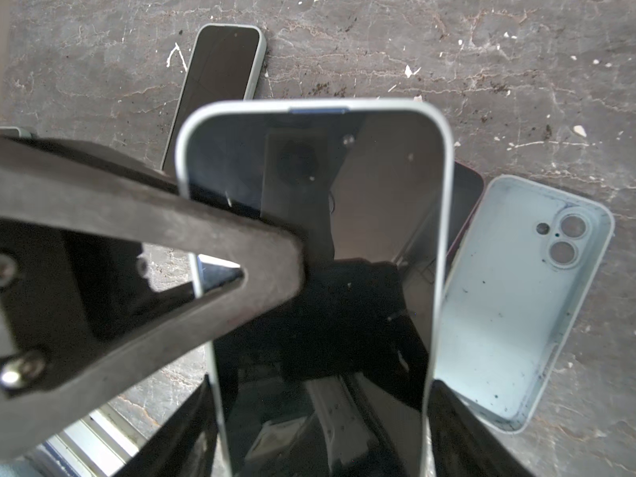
- Am I right that pixel (516, 154) is closer to the camera than pixel (95, 377), or not? Format: JSON
- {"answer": false}
- Am I right that pixel (436, 83) is closer to the camera than pixel (545, 369), or not? Format: JSON
- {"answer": false}
- Is pixel (605, 372) less than 27 cm away from where the picture was taken? Format: JSON
- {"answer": true}
- From where this photo was taken, how far away is pixel (569, 240) (cm)? Format: JSON
- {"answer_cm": 17.4}
